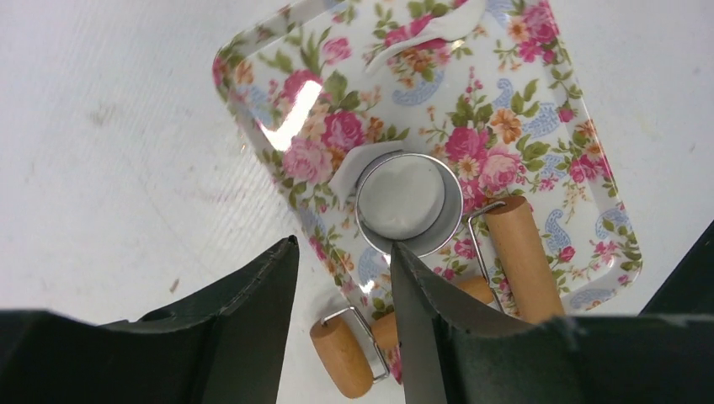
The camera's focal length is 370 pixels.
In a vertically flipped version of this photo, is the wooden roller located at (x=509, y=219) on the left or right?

Right.

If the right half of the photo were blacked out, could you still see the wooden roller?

No.

